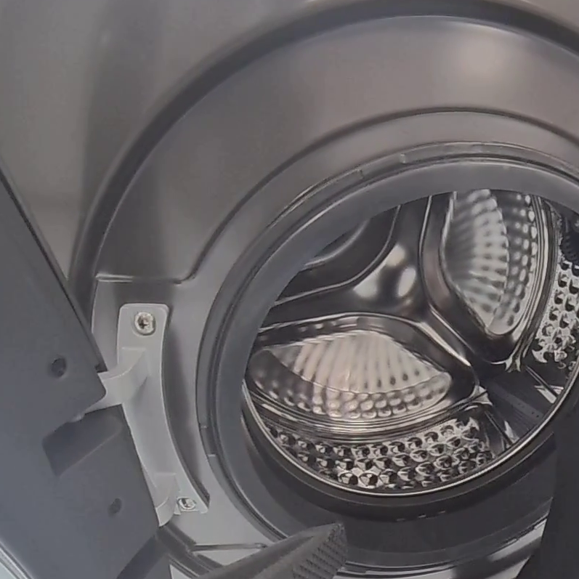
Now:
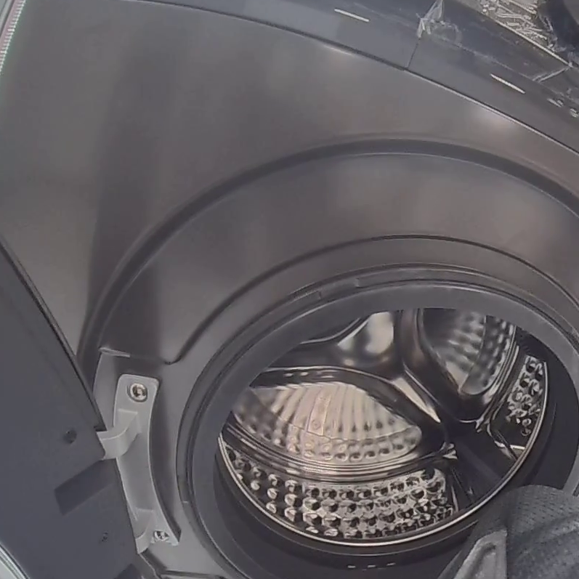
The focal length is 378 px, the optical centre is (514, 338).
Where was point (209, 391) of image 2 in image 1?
[229, 311]
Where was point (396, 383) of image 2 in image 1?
[422, 325]
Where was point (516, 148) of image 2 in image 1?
[561, 9]
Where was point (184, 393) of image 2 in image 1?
[200, 316]
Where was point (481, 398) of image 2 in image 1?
[509, 336]
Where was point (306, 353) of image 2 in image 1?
[325, 300]
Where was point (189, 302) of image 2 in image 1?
[198, 202]
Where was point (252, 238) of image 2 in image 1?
[271, 116]
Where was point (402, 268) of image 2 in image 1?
[448, 144]
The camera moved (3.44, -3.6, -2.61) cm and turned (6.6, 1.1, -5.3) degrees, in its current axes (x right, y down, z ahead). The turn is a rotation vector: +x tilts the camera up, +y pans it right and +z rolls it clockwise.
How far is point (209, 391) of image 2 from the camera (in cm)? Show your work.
Match in image 1: (229, 311)
Lens distortion: too large to triangulate
Depth by eye ~ 17.1 cm
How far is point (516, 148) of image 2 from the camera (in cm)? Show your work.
Match in image 1: (561, 9)
Lens distortion: too large to triangulate
Depth by eye ~ 19.5 cm
